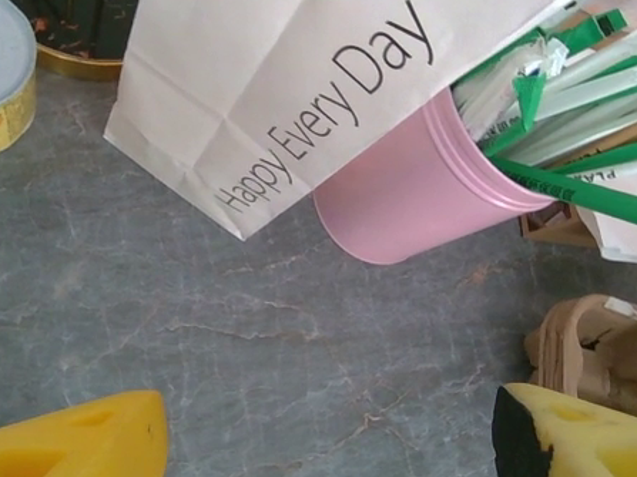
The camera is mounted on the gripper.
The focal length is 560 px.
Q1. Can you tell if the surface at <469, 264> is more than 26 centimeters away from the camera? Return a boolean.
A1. true

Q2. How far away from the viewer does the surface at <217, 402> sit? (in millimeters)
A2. 342 millimeters

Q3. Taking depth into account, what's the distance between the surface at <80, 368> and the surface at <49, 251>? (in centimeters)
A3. 6.8 centimeters

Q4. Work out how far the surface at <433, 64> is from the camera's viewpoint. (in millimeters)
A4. 179 millimeters

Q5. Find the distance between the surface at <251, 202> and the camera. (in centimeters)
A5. 31.9 centimeters

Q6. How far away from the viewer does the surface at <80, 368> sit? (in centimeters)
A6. 31.3 centimeters

